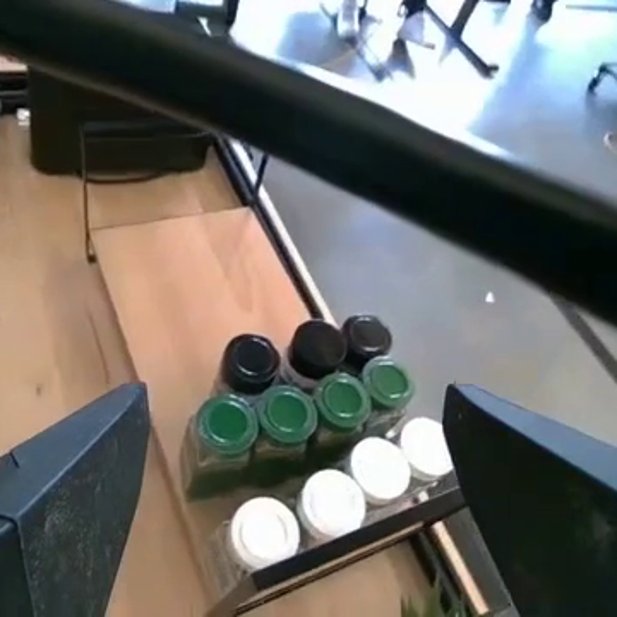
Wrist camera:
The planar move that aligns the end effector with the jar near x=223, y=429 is 27 millimetres left and 154 millimetres down.
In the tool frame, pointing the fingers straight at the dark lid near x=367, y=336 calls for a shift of 88 millimetres right and 123 millimetres down.
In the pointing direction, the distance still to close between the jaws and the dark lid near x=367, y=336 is 323 millimetres.
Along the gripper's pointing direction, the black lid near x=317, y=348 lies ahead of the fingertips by 301 millimetres.
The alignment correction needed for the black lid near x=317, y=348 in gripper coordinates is 45 millimetres right and 123 millimetres down.
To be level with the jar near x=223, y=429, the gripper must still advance 235 millimetres.
